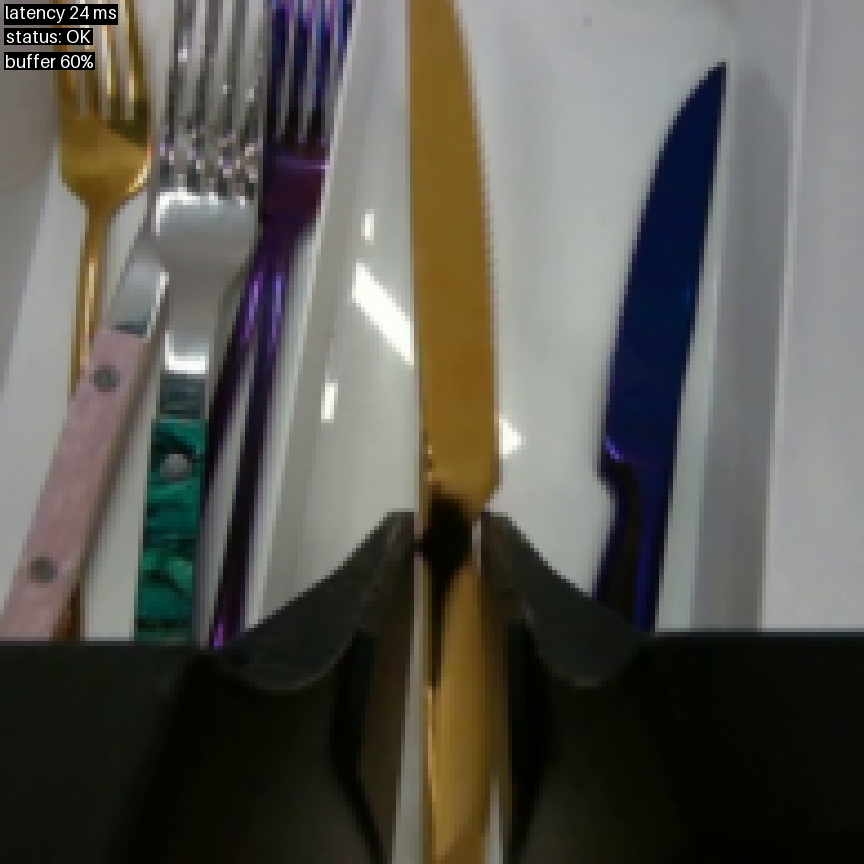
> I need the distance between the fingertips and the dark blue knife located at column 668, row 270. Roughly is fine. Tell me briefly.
roughly 90 mm
